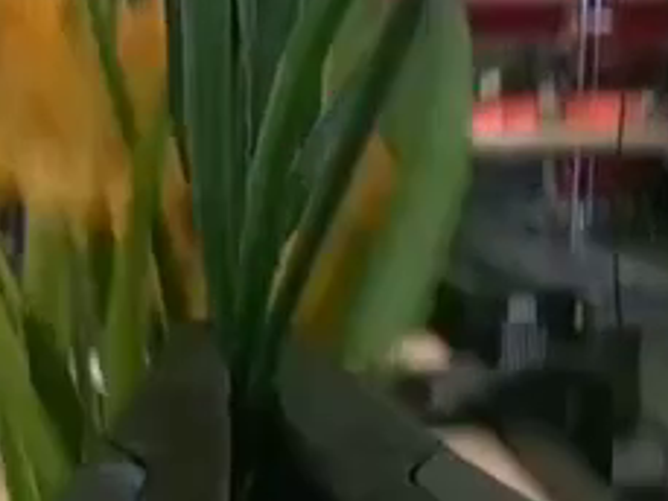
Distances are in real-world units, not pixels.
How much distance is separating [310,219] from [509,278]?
231.9 centimetres

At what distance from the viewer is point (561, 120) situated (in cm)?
331.1

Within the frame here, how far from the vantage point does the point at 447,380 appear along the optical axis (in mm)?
696

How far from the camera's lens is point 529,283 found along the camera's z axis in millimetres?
2343

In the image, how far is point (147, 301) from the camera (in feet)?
0.406

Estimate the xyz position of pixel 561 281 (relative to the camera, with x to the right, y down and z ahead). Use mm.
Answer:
(509, 67, 2330)

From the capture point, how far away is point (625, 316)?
230.1cm

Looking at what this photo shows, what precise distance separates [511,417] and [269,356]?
0.588 meters

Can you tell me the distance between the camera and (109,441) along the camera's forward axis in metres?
0.075

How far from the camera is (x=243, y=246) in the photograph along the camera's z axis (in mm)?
105

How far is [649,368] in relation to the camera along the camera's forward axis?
242.0 centimetres

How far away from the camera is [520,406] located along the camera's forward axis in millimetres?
667

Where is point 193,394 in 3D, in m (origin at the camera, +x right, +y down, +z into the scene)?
(-0.013, 0.013, 0.085)

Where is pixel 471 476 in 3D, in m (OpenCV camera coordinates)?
(0.010, 0.017, 0.074)
